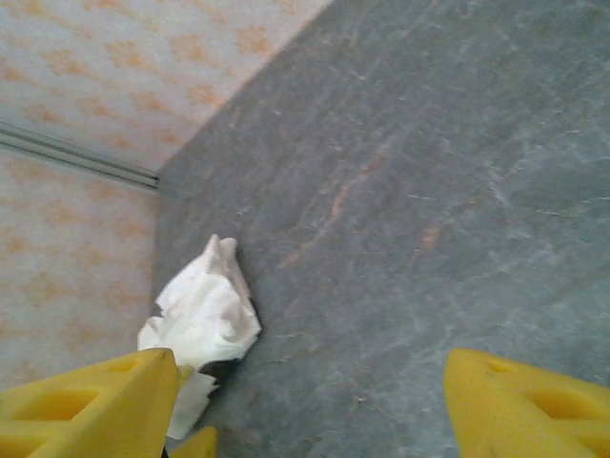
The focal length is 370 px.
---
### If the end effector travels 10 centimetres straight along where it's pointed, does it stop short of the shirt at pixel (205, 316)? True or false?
true

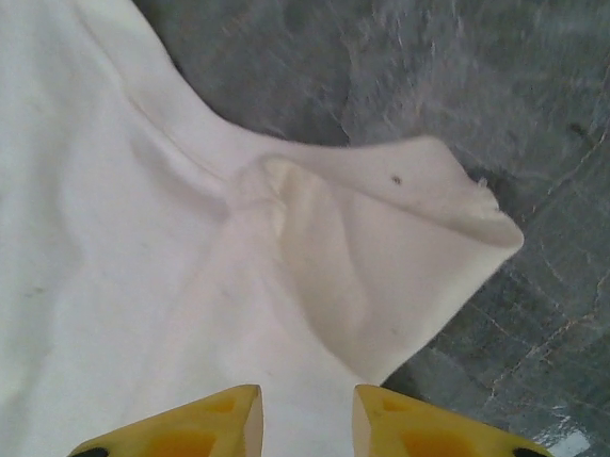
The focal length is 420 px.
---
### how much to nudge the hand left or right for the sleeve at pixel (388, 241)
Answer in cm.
right: 2.8 centimetres

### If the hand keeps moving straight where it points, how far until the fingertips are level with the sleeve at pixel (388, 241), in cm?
6.3 centimetres

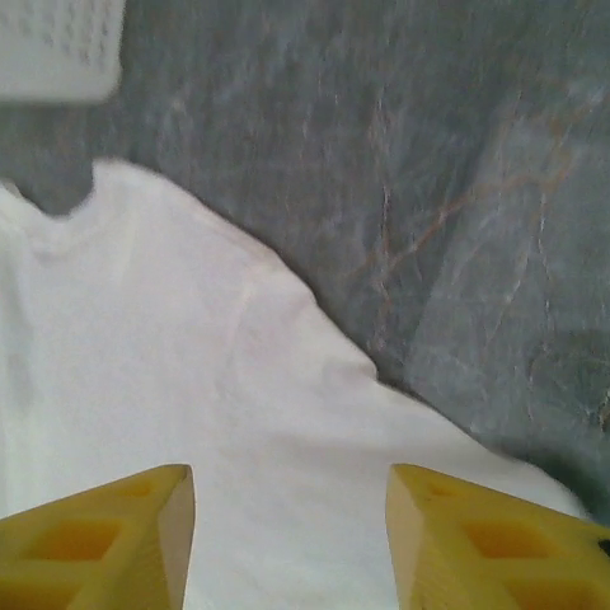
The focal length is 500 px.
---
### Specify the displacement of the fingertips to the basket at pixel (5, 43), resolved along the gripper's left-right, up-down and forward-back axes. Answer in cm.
left: 14.9 centimetres, up: 8.1 centimetres and forward: 22.1 centimetres

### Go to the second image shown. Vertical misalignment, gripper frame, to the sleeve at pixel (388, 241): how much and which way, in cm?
up: 1.1 centimetres

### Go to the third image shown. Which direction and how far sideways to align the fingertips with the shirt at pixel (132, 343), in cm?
left: 10.7 centimetres

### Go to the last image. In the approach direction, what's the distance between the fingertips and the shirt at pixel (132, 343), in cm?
22.1 centimetres

